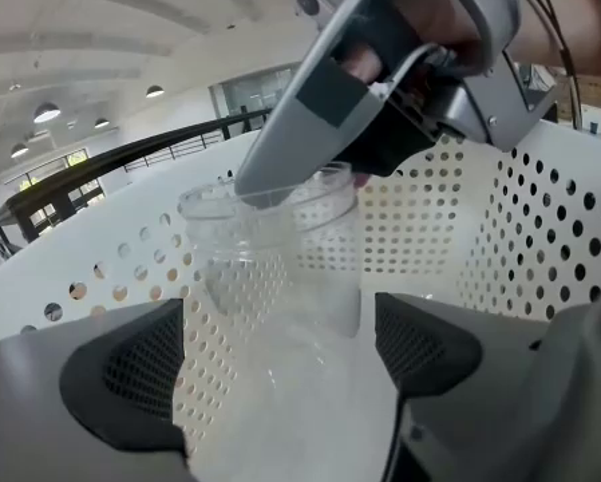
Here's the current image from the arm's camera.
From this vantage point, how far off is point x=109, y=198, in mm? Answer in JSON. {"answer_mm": 80}
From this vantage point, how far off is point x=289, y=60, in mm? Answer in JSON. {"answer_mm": 3873}
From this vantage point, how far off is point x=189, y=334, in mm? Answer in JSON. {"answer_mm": 137}
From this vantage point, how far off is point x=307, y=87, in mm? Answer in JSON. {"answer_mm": 73}
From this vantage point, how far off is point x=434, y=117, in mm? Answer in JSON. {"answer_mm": 98}
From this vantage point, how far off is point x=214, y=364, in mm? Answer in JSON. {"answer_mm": 163}
